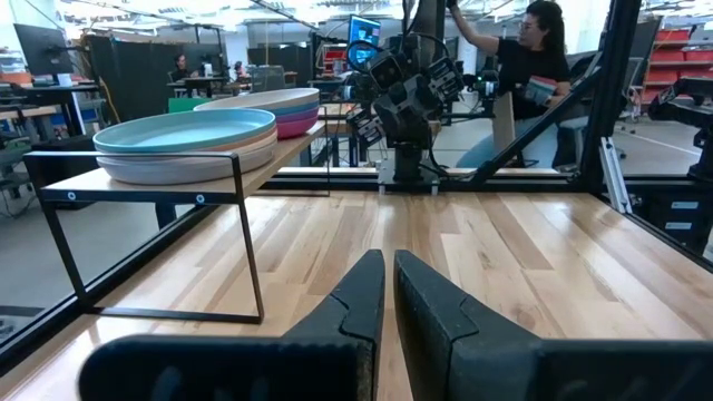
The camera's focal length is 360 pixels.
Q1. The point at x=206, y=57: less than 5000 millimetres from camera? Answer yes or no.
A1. yes

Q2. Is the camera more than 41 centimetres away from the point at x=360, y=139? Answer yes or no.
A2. yes

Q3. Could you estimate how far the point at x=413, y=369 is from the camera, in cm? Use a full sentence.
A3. Looking through the camera, the point at x=413, y=369 is about 8.2 centimetres away.

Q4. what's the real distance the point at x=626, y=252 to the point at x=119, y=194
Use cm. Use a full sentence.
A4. As the crow flies, the point at x=626, y=252 to the point at x=119, y=194 is 61.6 centimetres.

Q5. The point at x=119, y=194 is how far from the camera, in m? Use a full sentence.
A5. Relative to the camera, the point at x=119, y=194 sits at a depth of 0.325 metres.

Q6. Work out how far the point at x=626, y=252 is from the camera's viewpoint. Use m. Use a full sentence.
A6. The point at x=626, y=252 is at a depth of 0.494 metres.

